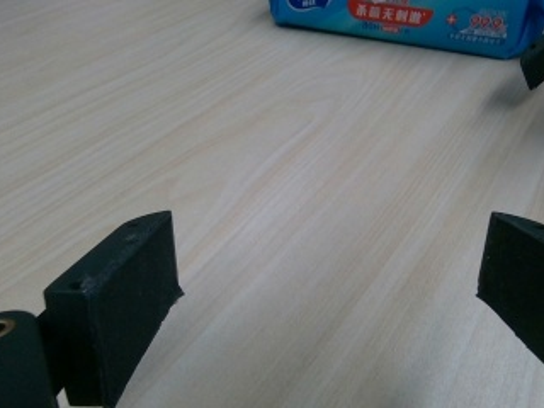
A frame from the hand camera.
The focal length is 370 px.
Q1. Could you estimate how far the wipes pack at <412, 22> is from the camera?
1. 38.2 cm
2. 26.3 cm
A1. 2

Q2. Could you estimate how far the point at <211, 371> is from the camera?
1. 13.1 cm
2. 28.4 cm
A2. 1

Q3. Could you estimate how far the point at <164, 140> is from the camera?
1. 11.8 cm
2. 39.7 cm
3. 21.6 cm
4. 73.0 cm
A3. 3

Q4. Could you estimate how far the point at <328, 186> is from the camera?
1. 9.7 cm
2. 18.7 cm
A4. 2

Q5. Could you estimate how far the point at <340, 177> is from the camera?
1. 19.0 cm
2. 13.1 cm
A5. 1

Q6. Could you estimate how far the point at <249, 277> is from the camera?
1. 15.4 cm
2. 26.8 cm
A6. 1

